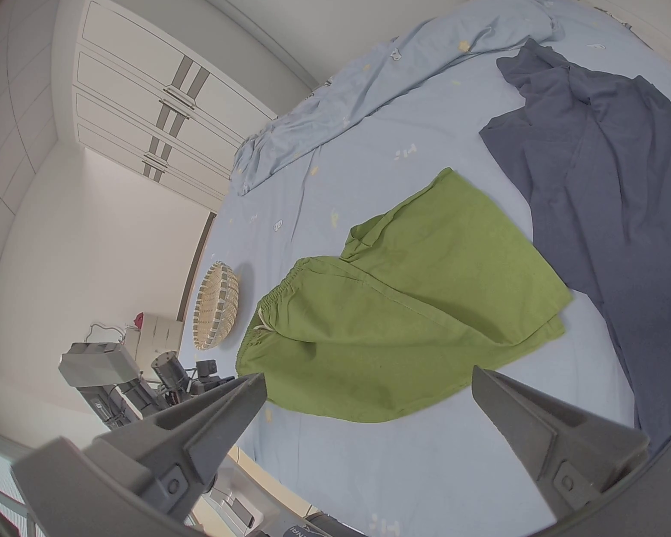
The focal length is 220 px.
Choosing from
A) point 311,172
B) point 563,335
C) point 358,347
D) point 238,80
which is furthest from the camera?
point 238,80

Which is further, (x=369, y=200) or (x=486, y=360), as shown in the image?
(x=369, y=200)

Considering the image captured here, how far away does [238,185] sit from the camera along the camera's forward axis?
1042 millimetres

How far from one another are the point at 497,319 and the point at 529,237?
0.11 m

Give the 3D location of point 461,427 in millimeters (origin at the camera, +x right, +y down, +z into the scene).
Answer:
(139, 185, 196)

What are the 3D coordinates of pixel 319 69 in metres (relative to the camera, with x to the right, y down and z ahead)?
(-0.151, -1.389, 1.249)

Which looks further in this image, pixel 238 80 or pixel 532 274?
pixel 238 80

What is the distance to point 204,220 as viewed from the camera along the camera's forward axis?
10.990ft

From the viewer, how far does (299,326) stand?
14.75 inches

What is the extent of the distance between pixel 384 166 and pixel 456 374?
0.40 meters

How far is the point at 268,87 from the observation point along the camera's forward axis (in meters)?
1.10

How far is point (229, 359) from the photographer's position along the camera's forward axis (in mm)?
598

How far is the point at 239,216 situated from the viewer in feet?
3.11

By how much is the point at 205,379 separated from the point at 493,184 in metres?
0.64

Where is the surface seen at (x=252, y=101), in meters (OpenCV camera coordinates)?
(-0.499, -0.943, 1.067)

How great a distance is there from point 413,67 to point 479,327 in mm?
630

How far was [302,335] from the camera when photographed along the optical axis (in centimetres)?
36.9

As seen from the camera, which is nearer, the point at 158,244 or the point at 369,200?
the point at 369,200

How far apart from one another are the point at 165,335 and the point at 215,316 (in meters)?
2.94

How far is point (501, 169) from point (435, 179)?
0.11 metres

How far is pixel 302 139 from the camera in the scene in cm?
71.4

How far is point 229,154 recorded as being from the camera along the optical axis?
1482 millimetres

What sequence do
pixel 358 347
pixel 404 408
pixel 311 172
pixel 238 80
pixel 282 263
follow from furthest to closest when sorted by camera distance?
1. pixel 238 80
2. pixel 311 172
3. pixel 282 263
4. pixel 358 347
5. pixel 404 408
